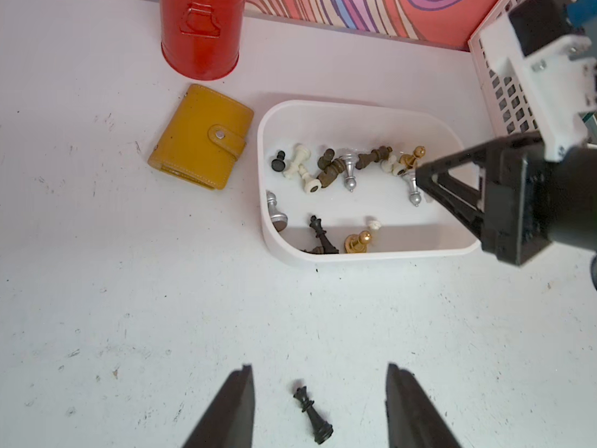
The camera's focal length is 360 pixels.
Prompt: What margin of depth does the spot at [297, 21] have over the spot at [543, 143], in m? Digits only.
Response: 0.322

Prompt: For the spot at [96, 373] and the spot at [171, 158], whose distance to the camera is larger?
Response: spot at [171, 158]

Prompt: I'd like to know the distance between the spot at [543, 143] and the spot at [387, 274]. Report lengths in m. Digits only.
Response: 0.221

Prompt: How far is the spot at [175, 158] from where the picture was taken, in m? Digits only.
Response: 0.369

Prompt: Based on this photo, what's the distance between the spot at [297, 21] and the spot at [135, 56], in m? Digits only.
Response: 0.245

